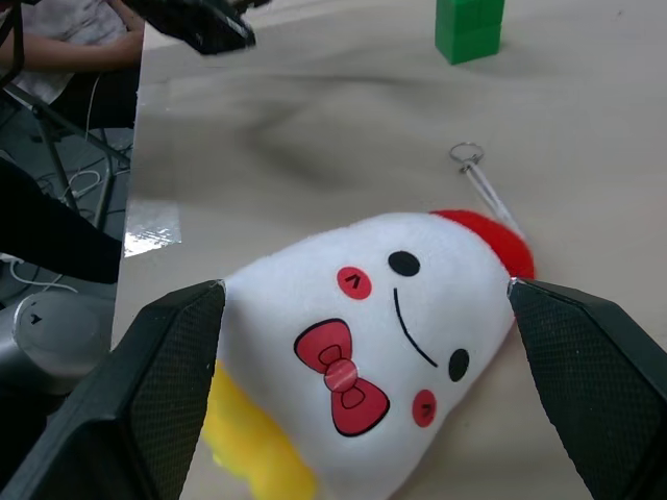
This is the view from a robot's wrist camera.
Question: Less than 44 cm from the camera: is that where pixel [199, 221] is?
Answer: yes

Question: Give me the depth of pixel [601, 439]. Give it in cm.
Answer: Its depth is about 6.8 cm.

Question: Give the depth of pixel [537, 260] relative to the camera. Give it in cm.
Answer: Around 15.4 cm.

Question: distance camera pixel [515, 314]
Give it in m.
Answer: Roughly 0.100 m from the viewpoint.

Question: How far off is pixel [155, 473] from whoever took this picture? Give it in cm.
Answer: Pixel [155, 473] sits about 6.1 cm away.

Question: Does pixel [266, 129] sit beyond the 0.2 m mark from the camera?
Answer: yes

